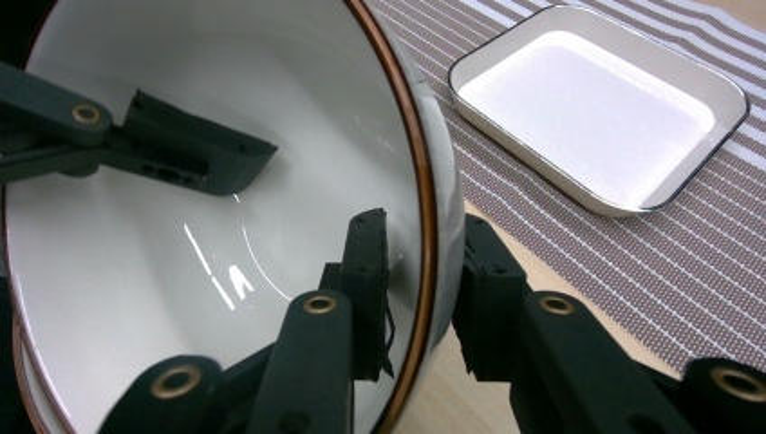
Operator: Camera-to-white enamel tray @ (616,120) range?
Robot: I'd estimate 26.0 cm.
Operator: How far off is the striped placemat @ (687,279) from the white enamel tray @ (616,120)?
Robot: My estimate is 11.3 cm.
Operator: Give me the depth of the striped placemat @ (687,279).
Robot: 20.2 cm, roughly.
